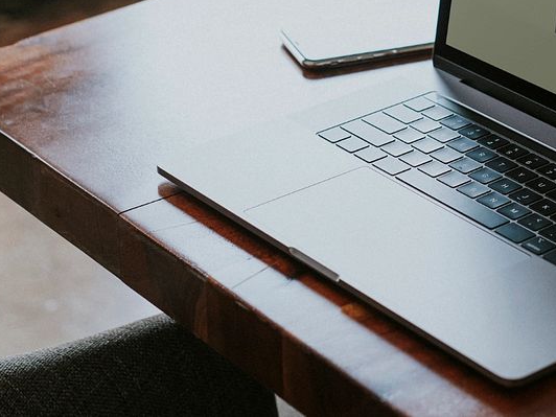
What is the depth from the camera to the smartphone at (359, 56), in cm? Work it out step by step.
Opposite edges: (281, 40), (432, 50)
Real span across the view ≈ 11.0 cm
Apparent span = √((432 − 281)² + (50 − 40)²) = 151 px
Focal length ≈ 2320 px
Distance = focal length × real span / apparent span = 2320 × 11.0 / 151 = 169.0 cm
